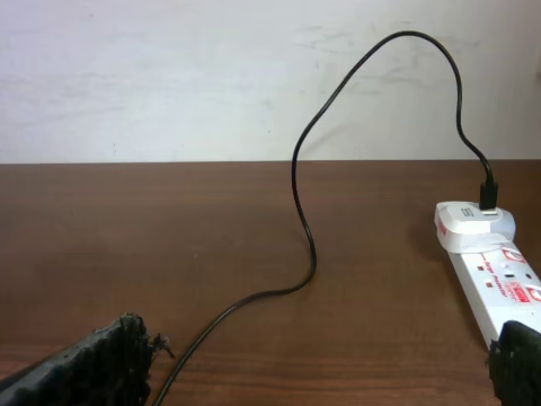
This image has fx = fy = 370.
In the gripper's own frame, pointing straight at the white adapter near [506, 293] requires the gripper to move down.
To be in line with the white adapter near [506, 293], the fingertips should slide 15.2 centimeters right.
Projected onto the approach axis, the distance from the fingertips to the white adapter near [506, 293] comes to 17.6 centimeters.
